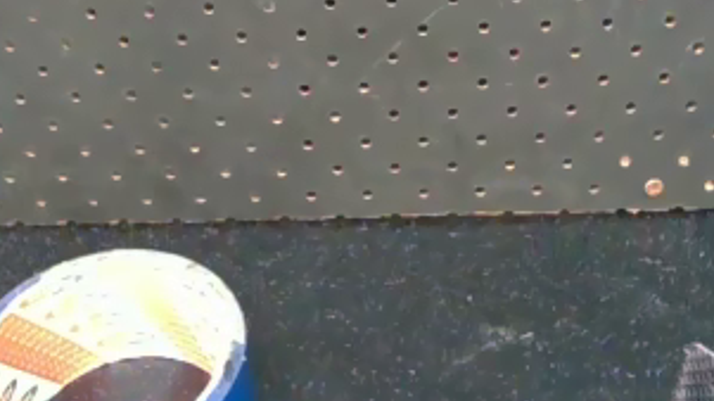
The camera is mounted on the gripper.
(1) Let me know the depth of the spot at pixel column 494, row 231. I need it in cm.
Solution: 36.0
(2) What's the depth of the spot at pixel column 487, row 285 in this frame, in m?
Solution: 0.332
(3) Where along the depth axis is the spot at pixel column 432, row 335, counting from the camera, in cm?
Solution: 31.1
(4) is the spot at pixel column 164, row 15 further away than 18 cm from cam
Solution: Yes.
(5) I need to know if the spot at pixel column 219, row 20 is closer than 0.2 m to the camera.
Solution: No.
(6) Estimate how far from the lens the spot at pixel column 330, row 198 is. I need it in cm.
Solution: 36.3
